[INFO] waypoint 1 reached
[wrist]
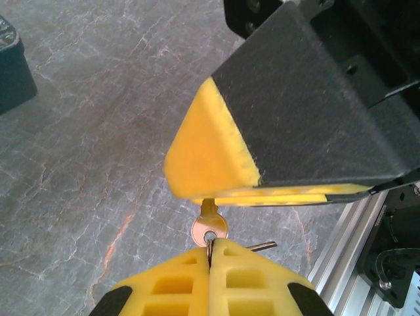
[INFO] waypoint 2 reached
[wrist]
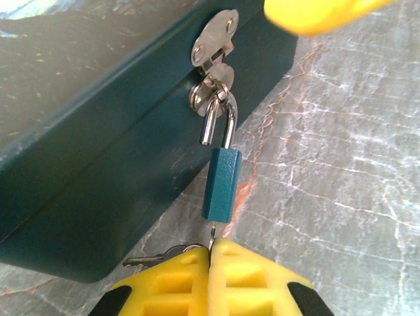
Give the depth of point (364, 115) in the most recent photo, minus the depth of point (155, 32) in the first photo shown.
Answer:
-0.23 meters
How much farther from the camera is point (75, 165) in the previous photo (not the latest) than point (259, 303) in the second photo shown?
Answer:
0.20 meters
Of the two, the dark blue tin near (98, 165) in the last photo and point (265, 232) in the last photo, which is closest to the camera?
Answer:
the dark blue tin near (98, 165) in the last photo
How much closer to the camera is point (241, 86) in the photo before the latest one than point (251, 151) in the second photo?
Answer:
0.06 meters
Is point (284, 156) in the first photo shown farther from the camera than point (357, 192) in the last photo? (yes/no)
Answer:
no
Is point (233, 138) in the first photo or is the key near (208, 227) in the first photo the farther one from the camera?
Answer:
the key near (208, 227) in the first photo
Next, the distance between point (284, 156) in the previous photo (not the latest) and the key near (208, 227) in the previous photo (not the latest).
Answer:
0.04 meters
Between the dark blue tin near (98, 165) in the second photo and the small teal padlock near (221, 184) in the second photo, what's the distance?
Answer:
0.04 meters
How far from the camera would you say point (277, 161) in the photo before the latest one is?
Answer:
0.07 meters
